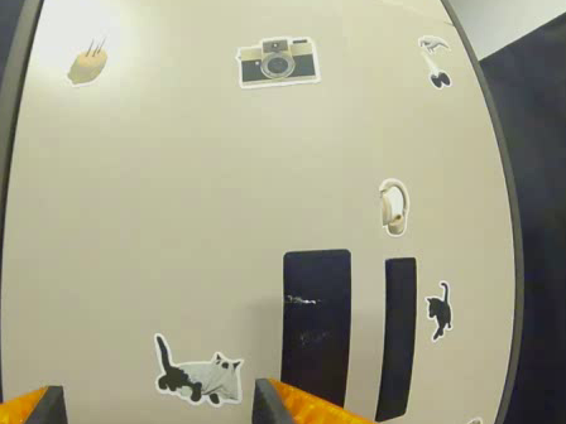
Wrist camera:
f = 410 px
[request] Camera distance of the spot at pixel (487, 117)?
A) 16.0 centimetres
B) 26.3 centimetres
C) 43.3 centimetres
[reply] C
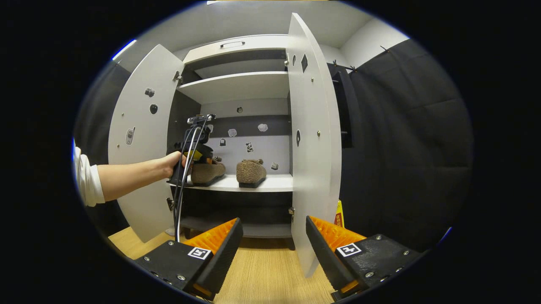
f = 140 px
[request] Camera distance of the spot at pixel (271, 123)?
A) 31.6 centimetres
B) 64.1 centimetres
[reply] B
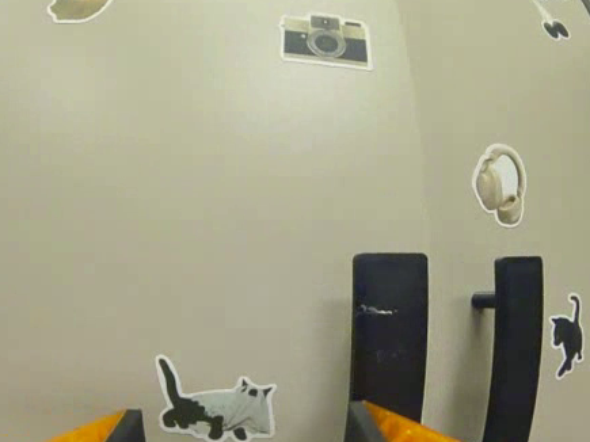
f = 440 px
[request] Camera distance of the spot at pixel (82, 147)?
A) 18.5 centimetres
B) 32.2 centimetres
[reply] A
